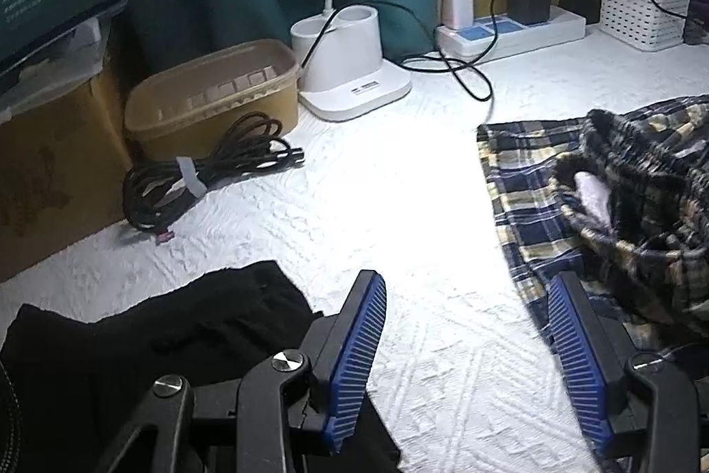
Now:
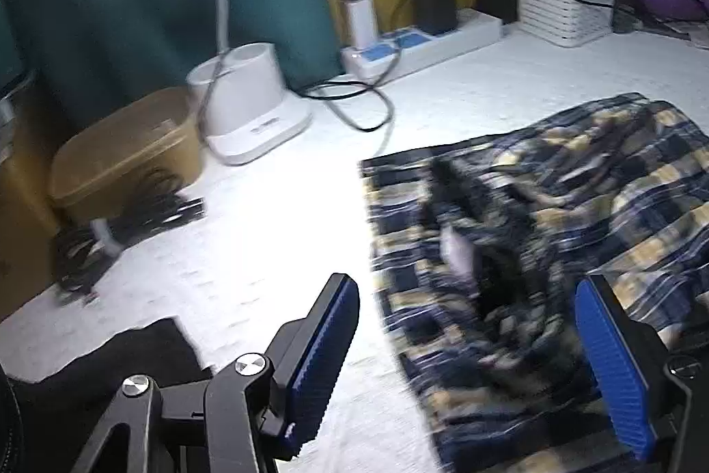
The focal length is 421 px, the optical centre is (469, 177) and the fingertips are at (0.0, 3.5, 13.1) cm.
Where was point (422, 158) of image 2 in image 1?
[536, 129]
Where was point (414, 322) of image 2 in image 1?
[547, 271]
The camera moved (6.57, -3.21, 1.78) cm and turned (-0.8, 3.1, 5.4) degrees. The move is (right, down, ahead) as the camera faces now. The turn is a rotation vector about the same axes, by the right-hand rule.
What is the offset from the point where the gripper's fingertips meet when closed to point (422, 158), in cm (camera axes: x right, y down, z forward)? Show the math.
In image 1: (536, 129)
Lens distortion: small
With the camera's turn undone = (536, 129) rotated by (0.8, -3.1, -5.4) degrees = (508, 118)
Shift in x = 508 - 422 = 86 px
Pixels from centre = 508 - 469 = 39 px
Depth = (focal length × move right - pixels from centre × move ahead) / shift = (421 × 6.57 - 39 × 1.78) / 86 = (2765.97 - 69.42) / 86 = 2696.55 / 86 = 31.4 cm
Right of the camera = (x - centre x) × depth / focal length = (422 - 469) × 31.4 / 421 = -3.5 cm
Down from the camera = (y - centre y) × depth / focal length = (158 - 177) × 31.4 / 421 = -1.4 cm
From the fingertips = (right, down, depth) - fingertips = (-3.5, -1.4, 31.4) - (0.0, 3.5, 13.1) = (-3.5, -4.9, 18.3) cm
Between the fingers? no
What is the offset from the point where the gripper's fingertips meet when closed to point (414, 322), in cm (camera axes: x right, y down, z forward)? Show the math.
In image 1: (547, 271)
Lens distortion: small
With the camera's turn undone = (547, 271) rotated by (0.8, -3.1, -5.4) degrees = (532, 257)
Shift in x = 532 - 414 = 118 px
Pixels from centre = 532 - 469 = 63 px
Depth = (focal length × move right - pixels from centre × move ahead) / shift = (421 × 6.57 - 63 × 1.78) / 118 = (2765.97 - 112.14) / 118 = 2653.83 / 118 = 22.5 cm
Right of the camera ≈ -3.1 cm
Down from the camera ≈ 8.2 cm
From the fingertips = (right, down, depth) - fingertips = (-3.1, 8.2, 22.5) - (0.0, 3.5, 13.1) = (-3.1, 4.7, 9.4) cm
Between the fingers? no
